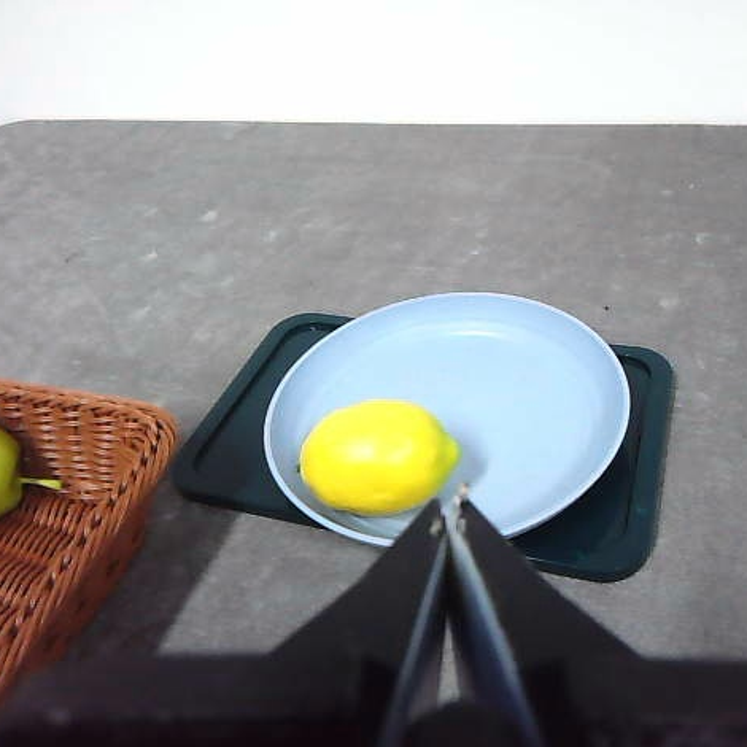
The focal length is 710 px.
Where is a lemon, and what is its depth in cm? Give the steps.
Position in the image: (380, 455)
Endpoints: (329, 506), (424, 411)
Apparent span = sqrt((424 - 329)^2 + (506 - 411)^2) = 134 px
Physical span: about 6.5 cm
Depth = focal length * physical span / apparent span = 710 * 6.5 / 134 = 34.4 cm
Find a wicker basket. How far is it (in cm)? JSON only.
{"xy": [70, 479], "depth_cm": 40.6}
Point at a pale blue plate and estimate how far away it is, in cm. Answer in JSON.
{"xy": [534, 382], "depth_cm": 42.2}
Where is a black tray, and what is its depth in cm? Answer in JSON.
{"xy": [628, 533], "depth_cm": 34.4}
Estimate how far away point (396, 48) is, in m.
0.72
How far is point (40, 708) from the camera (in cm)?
5.3
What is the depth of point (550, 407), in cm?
40.5
